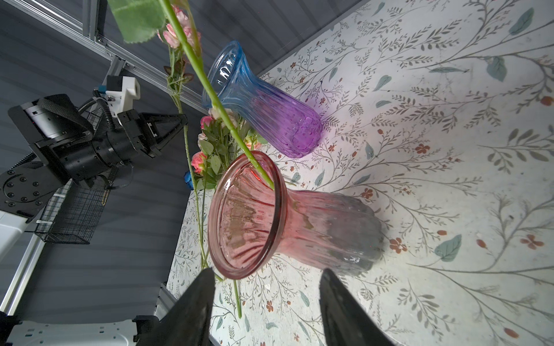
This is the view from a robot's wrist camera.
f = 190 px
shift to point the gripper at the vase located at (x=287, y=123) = Right: 4 cm, up: 0 cm
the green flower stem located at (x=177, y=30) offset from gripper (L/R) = Left: 5 cm
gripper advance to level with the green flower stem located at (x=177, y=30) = 6 cm
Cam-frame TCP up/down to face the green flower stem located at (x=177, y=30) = Up
